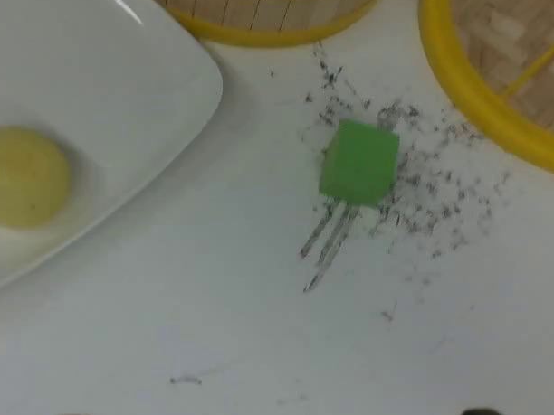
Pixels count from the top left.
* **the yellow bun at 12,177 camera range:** 15 inches
